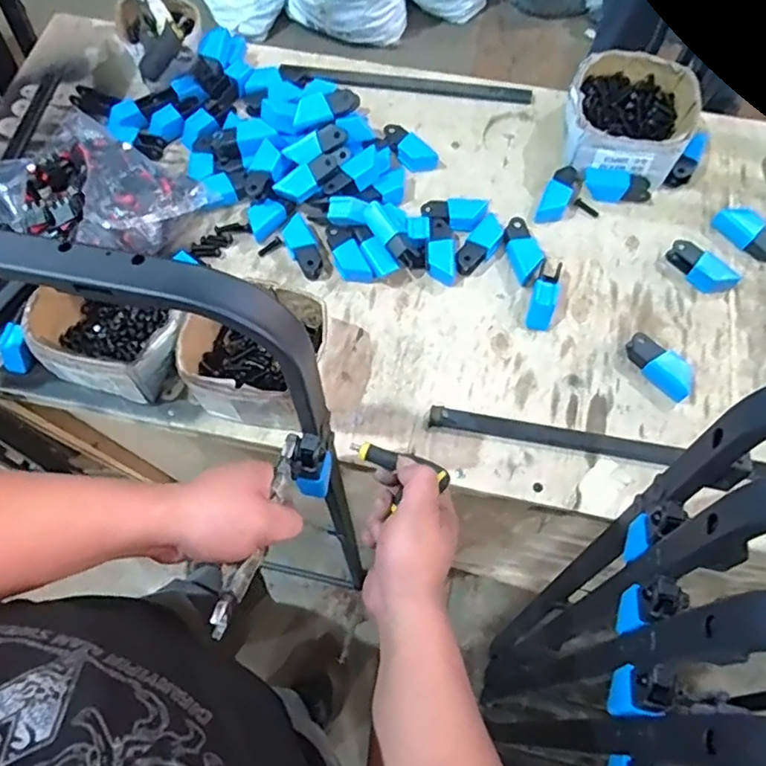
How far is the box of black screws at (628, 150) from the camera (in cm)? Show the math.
Opposite edges: (651, 55), (652, 189)
Actual size ≈ 18.3 cm
Size in the image = √((652 − 651)² + (189 − 55)²) = 134 px
Focal length ≈ 590 px
Distance from the camera = focal length × actual size / size in the image = 590 × 18.3 / 134 = 80.6 cm
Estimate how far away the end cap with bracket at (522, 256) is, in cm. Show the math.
Opposite edges: (509, 222), (535, 277)
Actual size ≈ 7.7 cm
Size in the image = √((535 − 509)² + (277 − 222)²) = 61 px
Distance from the camera = focal length × actual size / size in the image = 590 × 7.7 / 61 = 74.5 cm
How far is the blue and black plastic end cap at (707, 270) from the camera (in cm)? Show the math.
Opposite edges: (672, 244), (732, 288)
Actual size ≈ 9.4 cm
Size in the image = √((732 − 672)² + (288 − 244)²) = 74 px
Distance from the camera = focal length × actual size / size in the image = 590 × 9.4 / 74 = 74.9 cm
